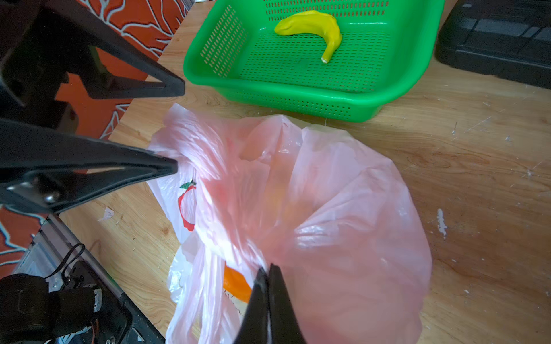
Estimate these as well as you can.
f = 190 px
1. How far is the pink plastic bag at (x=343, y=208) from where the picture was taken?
about 125 mm
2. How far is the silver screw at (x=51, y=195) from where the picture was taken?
about 112 mm
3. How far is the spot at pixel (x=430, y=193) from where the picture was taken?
about 240 mm
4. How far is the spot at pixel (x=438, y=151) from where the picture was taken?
about 253 mm
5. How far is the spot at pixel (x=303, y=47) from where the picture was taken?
about 393 mm
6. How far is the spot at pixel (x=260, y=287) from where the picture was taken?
about 77 mm
